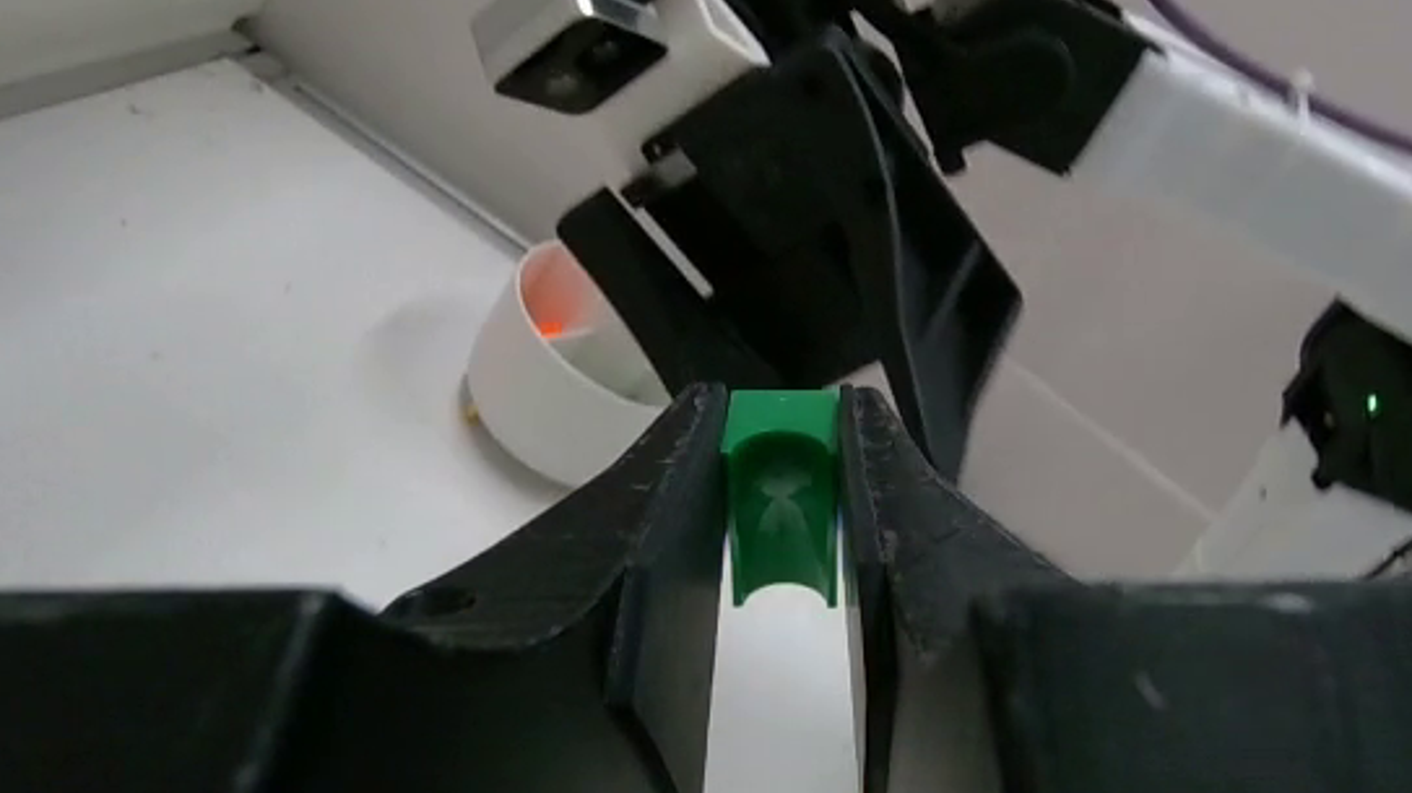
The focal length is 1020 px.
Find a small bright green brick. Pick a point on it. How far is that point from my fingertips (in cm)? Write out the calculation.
Where the fingertips would meet: pixel (778, 406), depth ≈ 14.9 cm
Small bright green brick: pixel (778, 448), depth ≈ 12.6 cm
Forward = object depth − fingertip depth = 12.6 − 14.9 = -2.3 cm
Right of the fingertips ≈ 0.1 cm
Down from the fingertips ≈ 0.3 cm
Total distance = √(forward² + right² + down²) = √((-2.3)² + 0.1² + 0.3²) = 2.3 cm
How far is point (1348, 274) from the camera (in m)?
0.39
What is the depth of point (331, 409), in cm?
57.0
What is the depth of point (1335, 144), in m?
0.37
